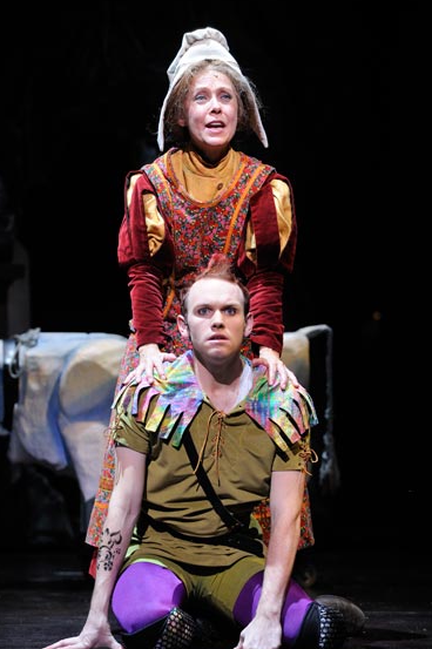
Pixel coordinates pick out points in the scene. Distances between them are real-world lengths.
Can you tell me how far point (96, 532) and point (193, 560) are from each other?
1.33 ft

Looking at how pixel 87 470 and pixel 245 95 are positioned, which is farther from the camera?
pixel 87 470

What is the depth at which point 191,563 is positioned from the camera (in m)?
5.88

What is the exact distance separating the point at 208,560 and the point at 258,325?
1.86 ft

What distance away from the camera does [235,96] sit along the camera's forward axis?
20.7 feet

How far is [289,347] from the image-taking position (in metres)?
9.20

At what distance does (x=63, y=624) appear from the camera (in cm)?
665

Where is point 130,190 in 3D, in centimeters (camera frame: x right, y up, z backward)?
(-20, 31, -635)

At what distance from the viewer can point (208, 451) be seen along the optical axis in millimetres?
5836

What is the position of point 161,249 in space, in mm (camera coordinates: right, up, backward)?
(-123, 169, -6204)

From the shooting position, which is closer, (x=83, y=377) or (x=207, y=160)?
(x=207, y=160)

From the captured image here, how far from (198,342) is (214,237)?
1.65 feet

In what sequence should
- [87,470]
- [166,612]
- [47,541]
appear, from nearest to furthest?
[166,612]
[87,470]
[47,541]

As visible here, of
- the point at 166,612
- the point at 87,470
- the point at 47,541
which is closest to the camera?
the point at 166,612

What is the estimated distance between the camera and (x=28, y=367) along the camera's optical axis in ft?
30.7

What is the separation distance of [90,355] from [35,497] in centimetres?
311

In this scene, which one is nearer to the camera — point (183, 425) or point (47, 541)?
point (183, 425)

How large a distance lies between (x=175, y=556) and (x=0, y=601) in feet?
6.06

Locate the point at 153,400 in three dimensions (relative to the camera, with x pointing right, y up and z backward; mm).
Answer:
(-134, -162, -5856)

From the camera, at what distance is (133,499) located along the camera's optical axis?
5793 mm

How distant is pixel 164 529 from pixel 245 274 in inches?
25.8

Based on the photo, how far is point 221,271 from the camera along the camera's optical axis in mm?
5907

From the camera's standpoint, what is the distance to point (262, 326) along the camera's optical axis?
6.11m
